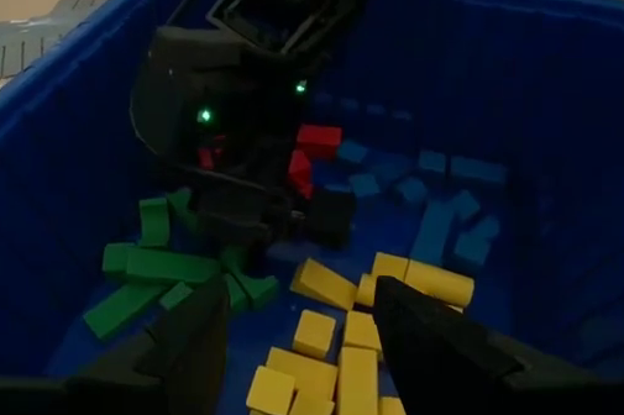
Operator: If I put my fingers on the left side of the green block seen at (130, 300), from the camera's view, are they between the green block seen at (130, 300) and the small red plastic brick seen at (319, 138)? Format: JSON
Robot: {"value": "no"}
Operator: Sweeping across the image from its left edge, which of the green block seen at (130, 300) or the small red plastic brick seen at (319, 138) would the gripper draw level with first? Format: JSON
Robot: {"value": "the green block"}
